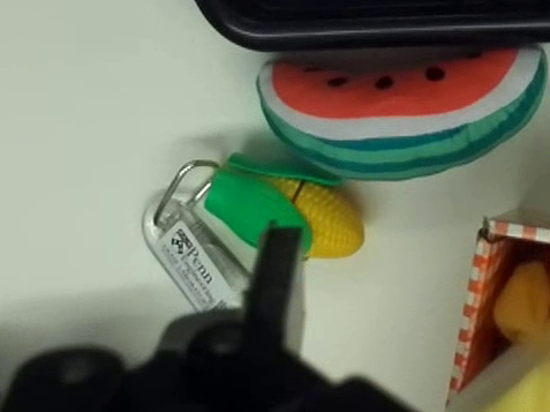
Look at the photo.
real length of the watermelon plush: 4.8 inches.
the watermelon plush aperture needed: 1.9 inches.
